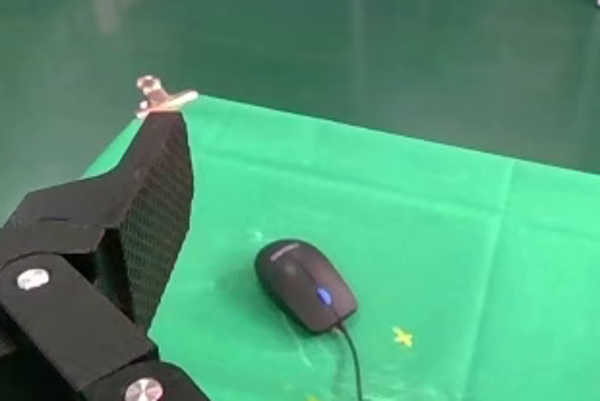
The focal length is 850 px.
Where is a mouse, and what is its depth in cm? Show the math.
Pixel: (302, 281)
Edges: (271, 243), (338, 326)
Apparent span = √((338 − 271)² + (326 − 243)²) = 107 px
Actual span ≈ 9.2 cm
Depth = focal length × actual span / apparent span = 850 × 9.2 / 107 = 73.1 cm
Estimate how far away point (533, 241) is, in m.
0.788
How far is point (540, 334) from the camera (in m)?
0.699
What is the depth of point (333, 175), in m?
0.851
